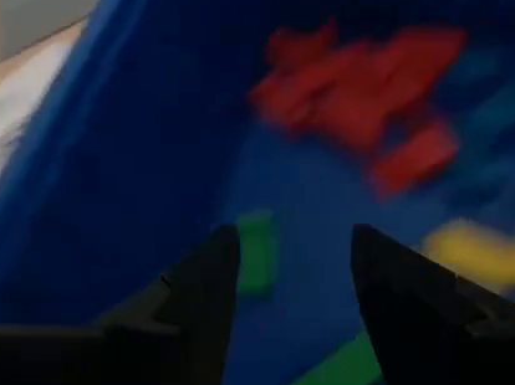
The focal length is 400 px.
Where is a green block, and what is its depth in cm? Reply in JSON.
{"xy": [255, 224], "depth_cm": 35.6}
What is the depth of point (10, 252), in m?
0.18
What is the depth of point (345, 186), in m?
0.36
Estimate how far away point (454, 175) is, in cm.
34.0
